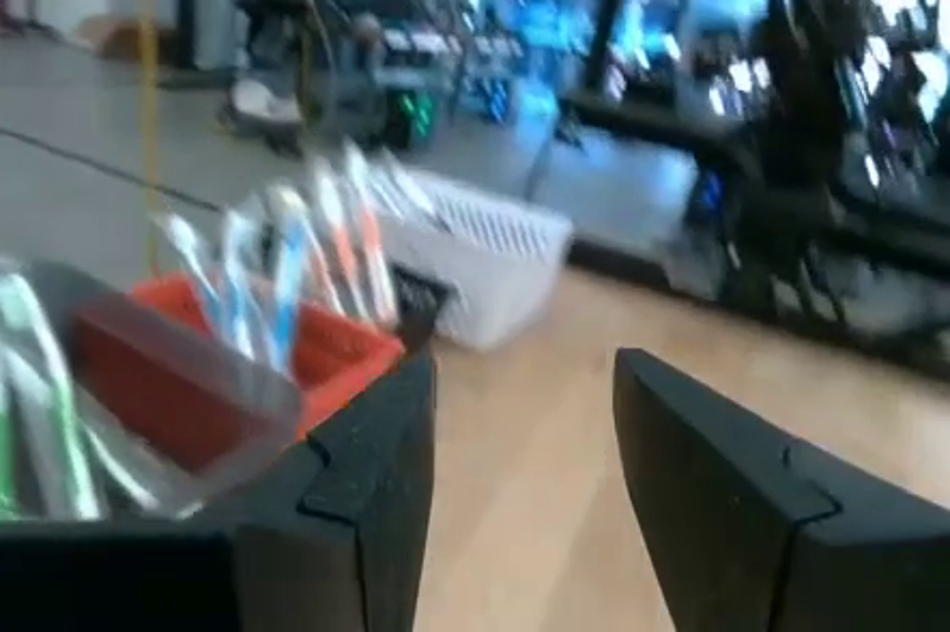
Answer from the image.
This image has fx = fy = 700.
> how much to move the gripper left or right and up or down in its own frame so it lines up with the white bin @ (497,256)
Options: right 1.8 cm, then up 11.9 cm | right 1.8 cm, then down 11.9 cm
right 1.8 cm, then down 11.9 cm
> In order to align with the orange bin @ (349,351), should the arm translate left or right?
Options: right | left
left
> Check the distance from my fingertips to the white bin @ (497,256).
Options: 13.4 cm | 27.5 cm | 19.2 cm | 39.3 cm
39.3 cm
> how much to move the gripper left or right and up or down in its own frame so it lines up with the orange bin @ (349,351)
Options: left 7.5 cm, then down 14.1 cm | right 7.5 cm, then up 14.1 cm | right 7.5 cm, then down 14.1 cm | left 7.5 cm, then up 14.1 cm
left 7.5 cm, then down 14.1 cm
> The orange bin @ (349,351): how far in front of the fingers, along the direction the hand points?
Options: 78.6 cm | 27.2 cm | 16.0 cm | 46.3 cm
27.2 cm
